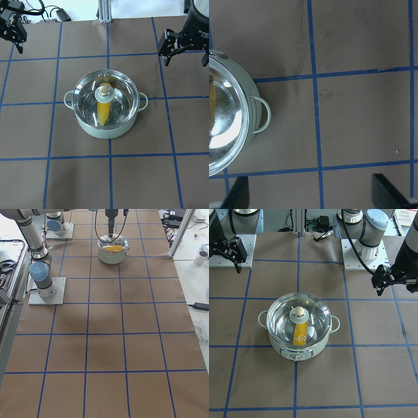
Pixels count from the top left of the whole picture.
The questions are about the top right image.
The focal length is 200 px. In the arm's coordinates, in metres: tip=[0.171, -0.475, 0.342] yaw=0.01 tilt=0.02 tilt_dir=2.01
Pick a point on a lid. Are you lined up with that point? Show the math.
Lid: pixel (223, 130)
Going straight down, the gripper lands at: (300, 117)
Offset right in the picture ≈ -0.155 m
Offset up in the picture ≈ -0.009 m
Picture right, in the arm's axes = (cos(yaw), sin(yaw)) = (cos(0.01), sin(0.01)) = (1.000, 0.010)
Picture up, in the arm's axes = (-sin(yaw), cos(yaw)) = (-0.010, 1.000)
Move = offset right * picture right + offset up * picture up = -0.155 * (1.000, 0.010) + (-0.009) * (-0.010, 1.000) = (-0.155, -0.011) m
Target = tip + move = (0.171, -0.475) + (-0.155, -0.011) = (0.016, -0.486) m
Length of the move = sqrt((-0.155)^2 + (-0.011)^2) = 0.155 m
Lined up (within 0.02 m)? 0.155 >= 0.02, so no
